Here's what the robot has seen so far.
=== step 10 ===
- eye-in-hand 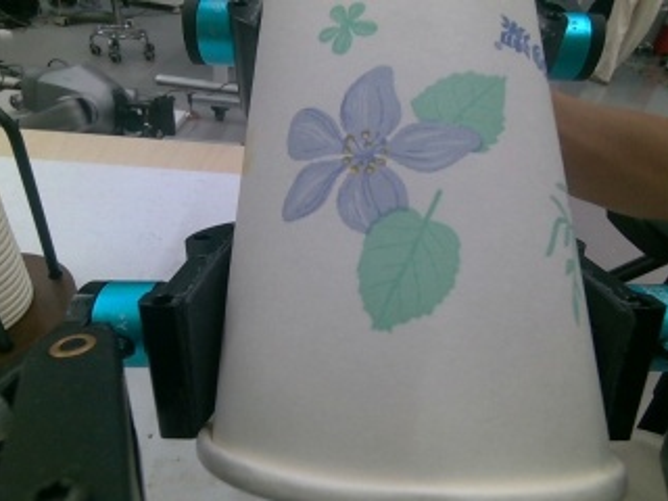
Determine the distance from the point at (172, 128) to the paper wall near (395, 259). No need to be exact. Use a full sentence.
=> Measured in 3D, the distance from the point at (172, 128) to the paper wall near (395, 259) is 202 cm.
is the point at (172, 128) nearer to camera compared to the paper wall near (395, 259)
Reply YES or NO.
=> NO
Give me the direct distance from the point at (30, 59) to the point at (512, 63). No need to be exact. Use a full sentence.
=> The vector from the point at (30, 59) to the point at (512, 63) has a length of 328 cm.
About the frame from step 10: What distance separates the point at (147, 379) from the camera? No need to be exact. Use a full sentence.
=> Measured from the camera, the point at (147, 379) is 27 cm away.
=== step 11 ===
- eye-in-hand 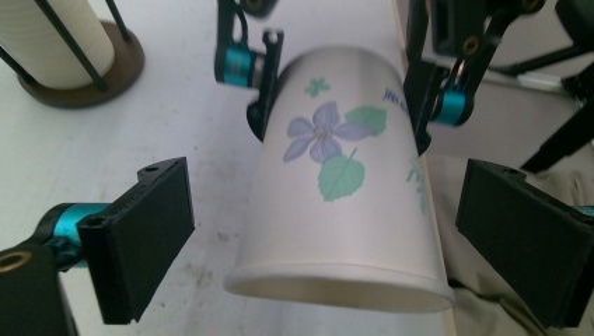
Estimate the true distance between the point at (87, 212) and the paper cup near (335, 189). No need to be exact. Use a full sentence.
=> The distance of the point at (87, 212) from the paper cup near (335, 189) is about 6 cm.
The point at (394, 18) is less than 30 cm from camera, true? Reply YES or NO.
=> NO
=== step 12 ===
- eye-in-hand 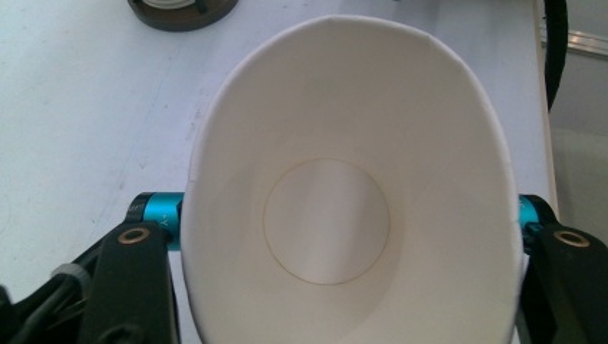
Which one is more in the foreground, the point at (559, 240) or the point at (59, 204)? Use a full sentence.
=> Comparing the point at (559, 240) and the point at (59, 204), the smaller distance from the camera belongs to the point at (559, 240).
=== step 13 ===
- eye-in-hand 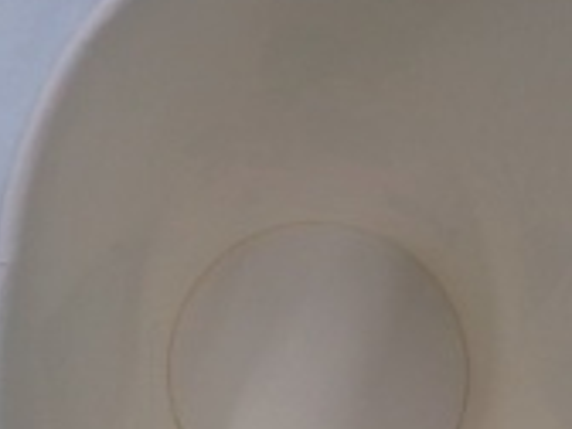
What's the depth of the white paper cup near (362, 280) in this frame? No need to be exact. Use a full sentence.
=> From the lens, the white paper cup near (362, 280) is about 12 cm away.
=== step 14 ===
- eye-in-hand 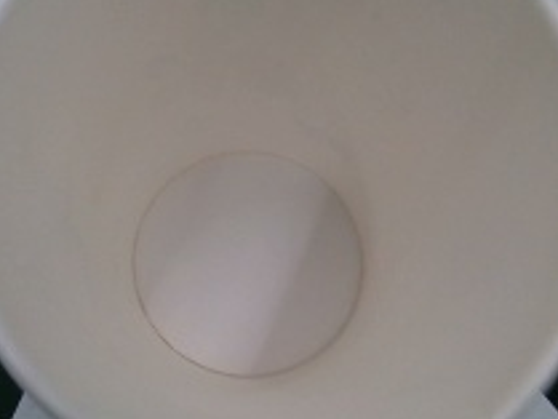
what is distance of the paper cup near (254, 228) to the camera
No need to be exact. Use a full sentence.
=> Seen from the camera, the paper cup near (254, 228) lies at a depth of 14 cm.
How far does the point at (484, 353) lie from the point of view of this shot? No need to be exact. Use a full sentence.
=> The depth of the point at (484, 353) is 7 cm.
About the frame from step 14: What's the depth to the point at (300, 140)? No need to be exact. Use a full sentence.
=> The point at (300, 140) sits 14 cm from the camera.
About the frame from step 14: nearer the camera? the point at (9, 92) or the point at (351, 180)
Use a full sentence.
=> The point at (9, 92) and the point at (351, 180) differ in depth, and the closer of them is the point at (9, 92).
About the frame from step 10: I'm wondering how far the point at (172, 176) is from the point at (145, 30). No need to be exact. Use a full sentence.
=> Measured in 3D, the distance from the point at (145, 30) to the point at (172, 176) is 351 cm.
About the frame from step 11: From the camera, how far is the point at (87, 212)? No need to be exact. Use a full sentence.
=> From the lens, the point at (87, 212) is about 7 cm away.
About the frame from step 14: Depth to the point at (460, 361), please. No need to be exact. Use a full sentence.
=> In camera coordinates, the point at (460, 361) has a depth of 7 cm.
